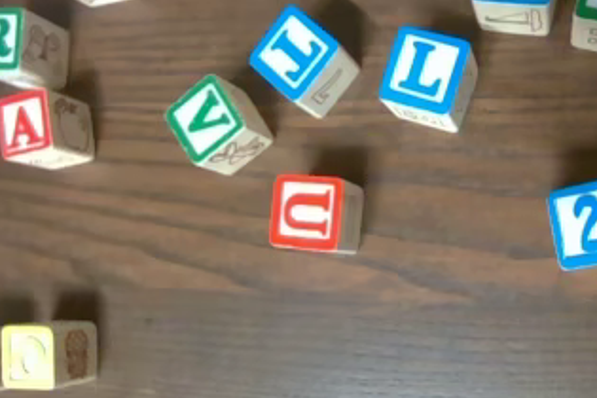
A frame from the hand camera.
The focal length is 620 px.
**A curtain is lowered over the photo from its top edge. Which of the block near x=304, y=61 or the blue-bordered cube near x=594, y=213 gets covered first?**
The block

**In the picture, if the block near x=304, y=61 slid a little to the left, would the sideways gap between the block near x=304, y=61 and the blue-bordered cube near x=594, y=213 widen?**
Yes

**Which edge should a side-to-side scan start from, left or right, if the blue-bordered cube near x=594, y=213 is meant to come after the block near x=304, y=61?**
Left

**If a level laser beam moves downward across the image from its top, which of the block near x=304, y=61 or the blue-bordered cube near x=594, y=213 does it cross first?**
The block

